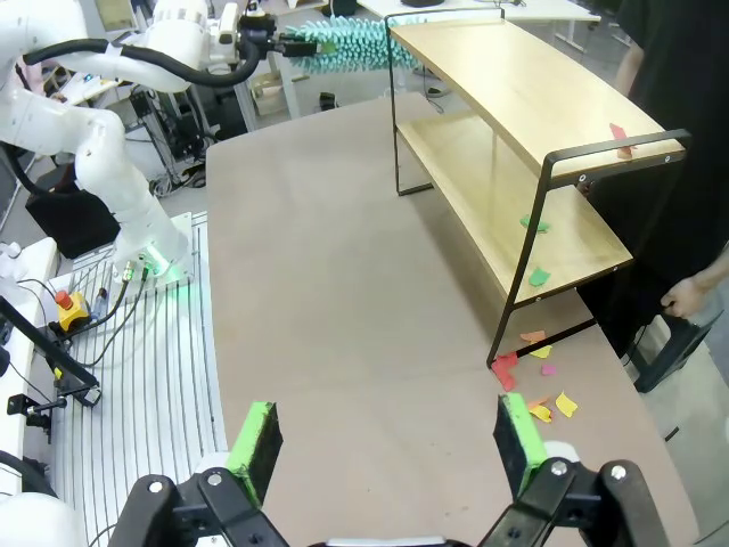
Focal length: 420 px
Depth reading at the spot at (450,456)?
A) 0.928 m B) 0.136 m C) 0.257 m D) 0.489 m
D
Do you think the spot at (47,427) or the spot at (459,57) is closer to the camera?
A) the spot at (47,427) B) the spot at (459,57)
B
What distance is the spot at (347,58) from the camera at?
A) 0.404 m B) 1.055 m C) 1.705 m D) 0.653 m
D
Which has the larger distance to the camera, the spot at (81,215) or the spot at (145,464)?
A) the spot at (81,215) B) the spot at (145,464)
A
